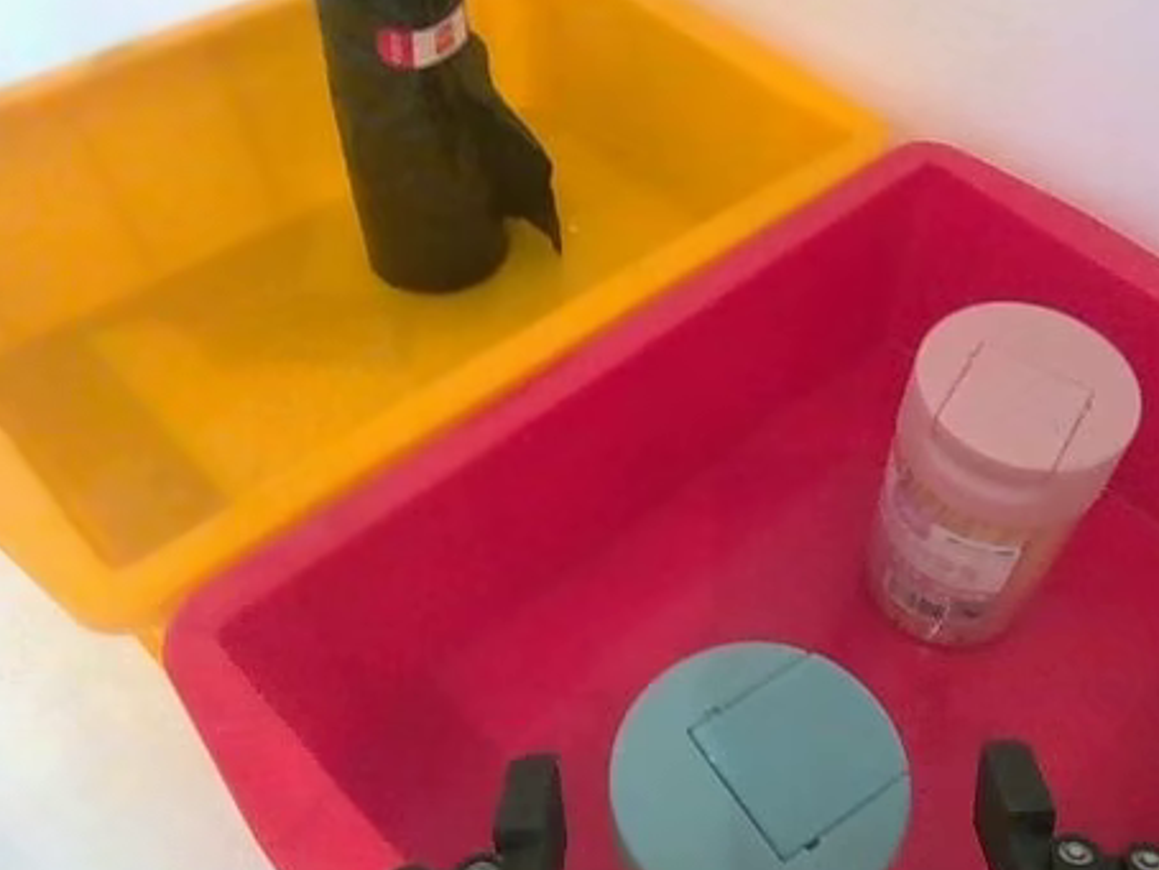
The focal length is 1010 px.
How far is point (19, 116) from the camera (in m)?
0.272
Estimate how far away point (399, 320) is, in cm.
32.6
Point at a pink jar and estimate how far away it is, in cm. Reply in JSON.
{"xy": [1017, 422], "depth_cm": 21.0}
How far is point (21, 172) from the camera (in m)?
0.280
